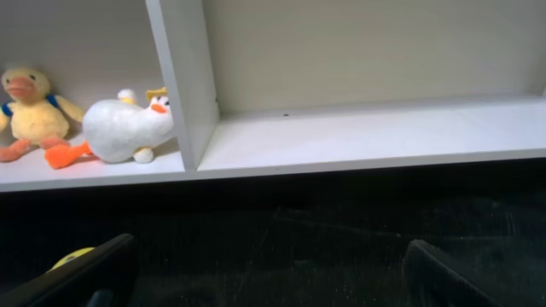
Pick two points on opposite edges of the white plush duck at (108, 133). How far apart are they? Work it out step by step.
True size ≈ 7.3 cm
Endpoints: (106, 100), (110, 162)
Size in the image = √((110 - 106)² + (162 - 100)²) = 62 px
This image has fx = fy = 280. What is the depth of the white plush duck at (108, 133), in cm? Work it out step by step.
Depth = focal length · true size / size in the image = 280 · 7.3 / 62 = 33.0 cm
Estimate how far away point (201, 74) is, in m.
0.376
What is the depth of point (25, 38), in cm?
39.6
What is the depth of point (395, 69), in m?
0.465
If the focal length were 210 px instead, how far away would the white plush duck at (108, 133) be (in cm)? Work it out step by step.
Depth = focal length · true size / size in the image = 210 · 7.3 / 62 = 24.7 cm
